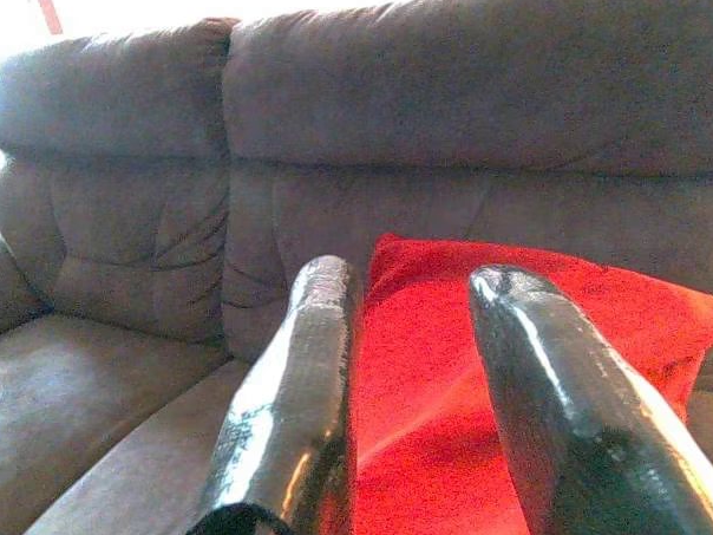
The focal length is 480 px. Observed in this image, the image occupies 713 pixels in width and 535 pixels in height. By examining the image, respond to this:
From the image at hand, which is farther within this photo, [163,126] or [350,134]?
[163,126]

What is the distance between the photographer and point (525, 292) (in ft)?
0.26

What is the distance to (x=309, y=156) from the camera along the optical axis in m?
0.66

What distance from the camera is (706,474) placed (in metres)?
0.06

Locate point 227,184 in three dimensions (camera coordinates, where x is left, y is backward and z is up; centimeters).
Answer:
(20.6, -76.0, 13.2)

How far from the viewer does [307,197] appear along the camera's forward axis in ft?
2.20

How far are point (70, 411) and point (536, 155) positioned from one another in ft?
2.31

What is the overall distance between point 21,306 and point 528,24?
99.4 centimetres

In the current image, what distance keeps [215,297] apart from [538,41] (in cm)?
60.3

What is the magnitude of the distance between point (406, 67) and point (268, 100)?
210 mm

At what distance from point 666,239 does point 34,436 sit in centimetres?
79.7

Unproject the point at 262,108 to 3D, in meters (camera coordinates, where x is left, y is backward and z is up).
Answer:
(0.131, -0.665, 0.223)

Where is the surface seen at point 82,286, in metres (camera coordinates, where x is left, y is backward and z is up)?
(0.514, -0.889, -0.035)

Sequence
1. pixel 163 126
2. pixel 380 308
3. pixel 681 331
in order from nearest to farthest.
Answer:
pixel 681 331
pixel 380 308
pixel 163 126

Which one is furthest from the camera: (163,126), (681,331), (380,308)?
(163,126)

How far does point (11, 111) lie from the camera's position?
89.5 centimetres

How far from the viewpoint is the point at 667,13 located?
0.44 m

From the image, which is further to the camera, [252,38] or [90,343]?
[90,343]

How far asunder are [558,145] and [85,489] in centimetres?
66.6

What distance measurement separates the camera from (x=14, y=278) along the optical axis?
939 millimetres

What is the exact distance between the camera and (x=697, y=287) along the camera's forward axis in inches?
18.50

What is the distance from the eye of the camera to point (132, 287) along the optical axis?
84.7 centimetres

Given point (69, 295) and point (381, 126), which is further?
point (69, 295)
